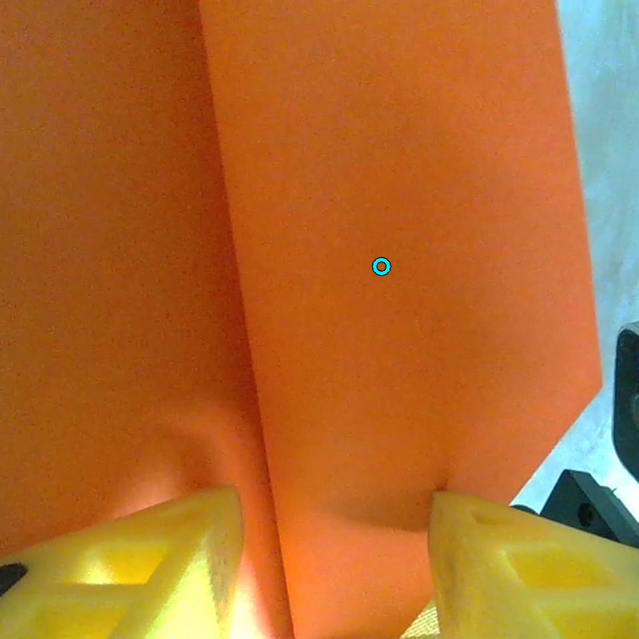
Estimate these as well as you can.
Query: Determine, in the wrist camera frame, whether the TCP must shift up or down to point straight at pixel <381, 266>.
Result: Up
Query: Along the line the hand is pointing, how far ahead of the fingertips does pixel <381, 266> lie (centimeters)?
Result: 0.6 cm
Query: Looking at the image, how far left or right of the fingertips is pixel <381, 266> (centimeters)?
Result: Right by 0.7 cm
